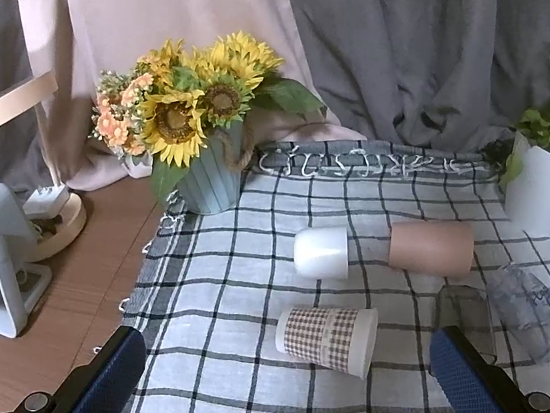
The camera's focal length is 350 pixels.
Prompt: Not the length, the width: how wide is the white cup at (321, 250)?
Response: 65 mm wide.

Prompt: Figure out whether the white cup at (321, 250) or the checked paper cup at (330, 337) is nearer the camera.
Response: That's the checked paper cup.

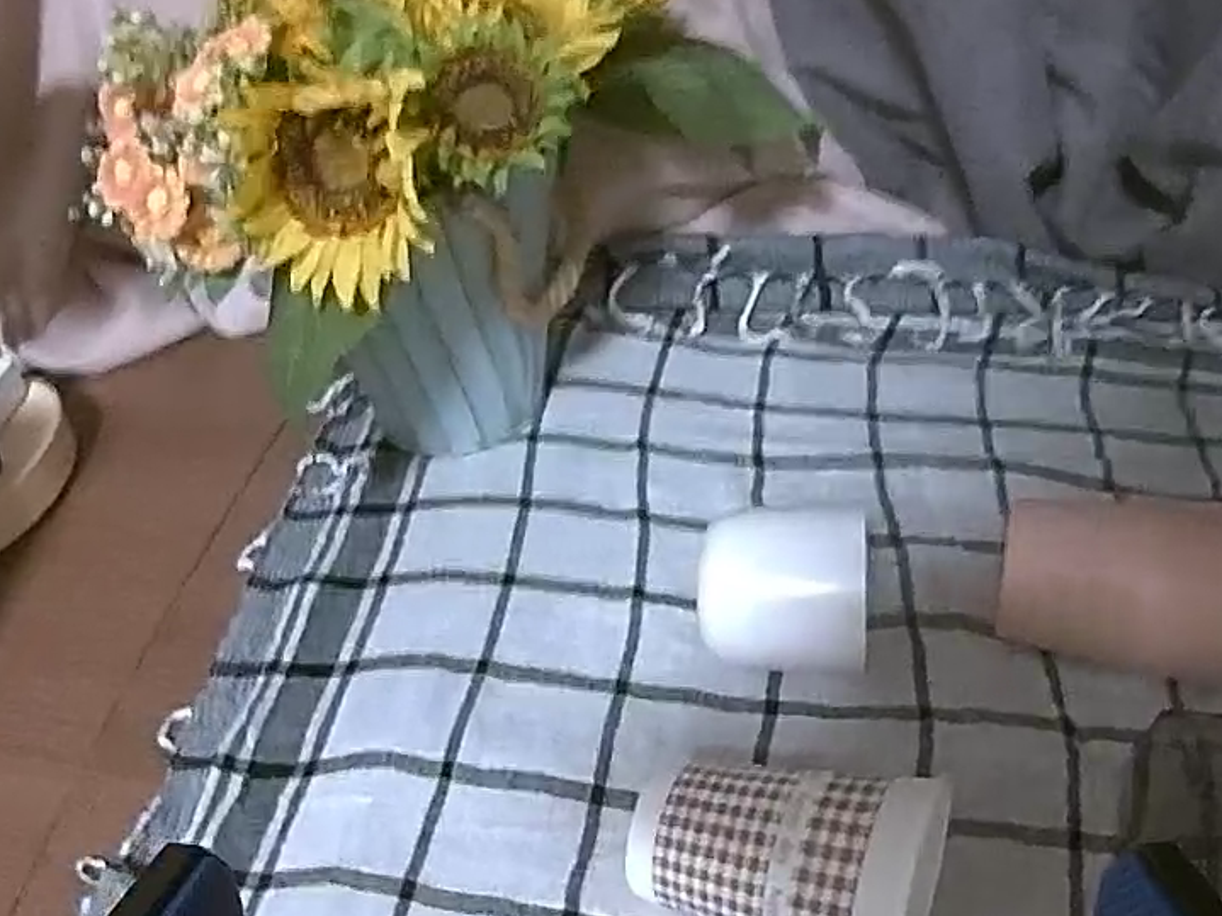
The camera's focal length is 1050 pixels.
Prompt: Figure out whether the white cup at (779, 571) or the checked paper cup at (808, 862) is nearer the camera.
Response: That's the checked paper cup.

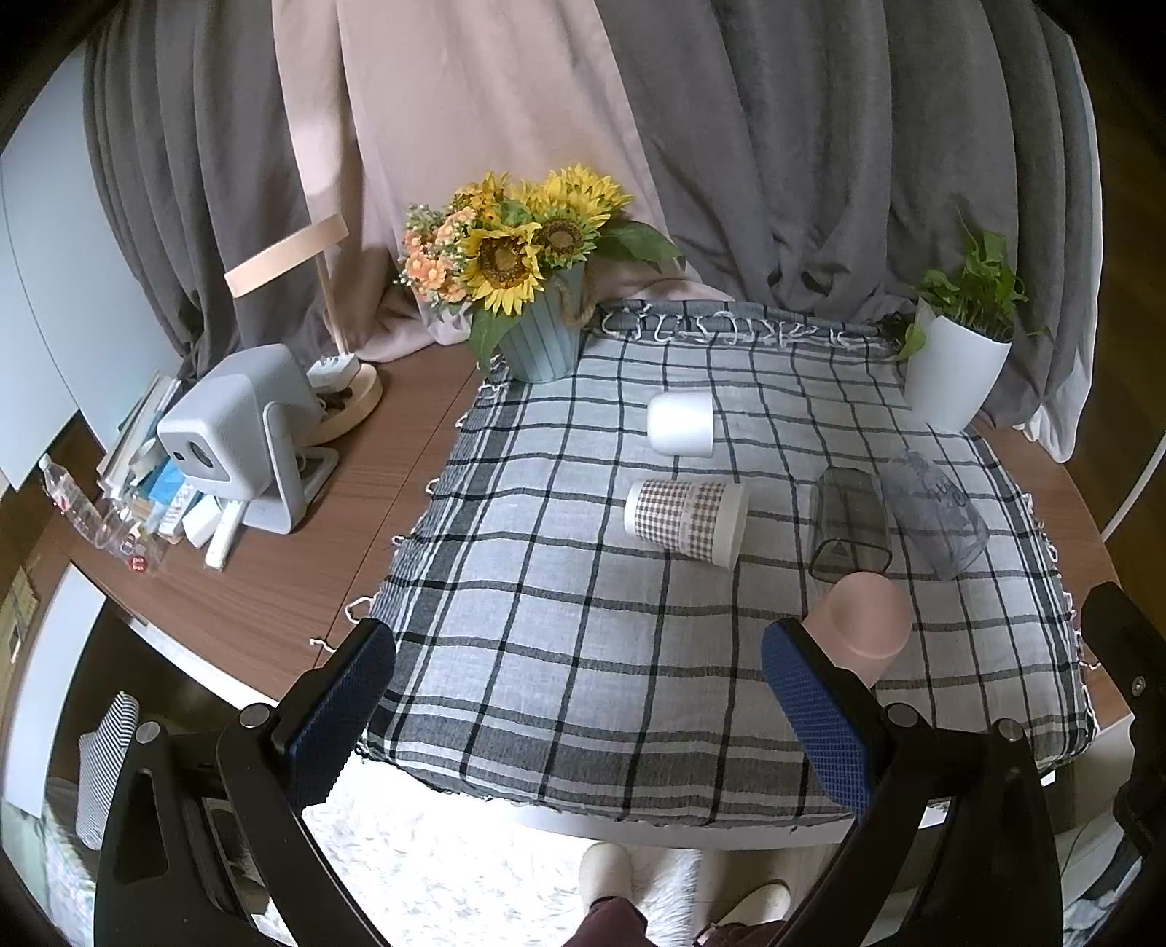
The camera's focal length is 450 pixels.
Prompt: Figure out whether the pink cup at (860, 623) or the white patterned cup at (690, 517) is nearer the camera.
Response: That's the pink cup.

